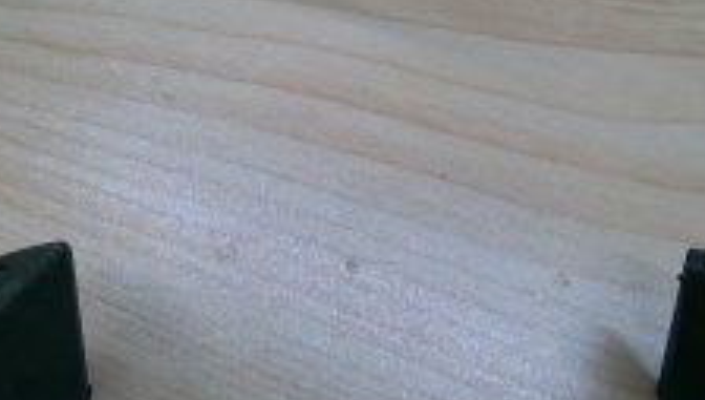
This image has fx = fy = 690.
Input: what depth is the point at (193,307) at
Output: 10.4 centimetres
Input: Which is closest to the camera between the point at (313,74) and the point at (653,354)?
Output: the point at (653,354)
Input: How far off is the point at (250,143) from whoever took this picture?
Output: 12.0 centimetres
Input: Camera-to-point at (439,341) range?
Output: 10.4 centimetres
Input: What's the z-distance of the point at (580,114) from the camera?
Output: 12.7 centimetres
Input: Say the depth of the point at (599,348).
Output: 10.5 centimetres
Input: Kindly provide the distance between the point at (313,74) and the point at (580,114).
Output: 4.9 centimetres
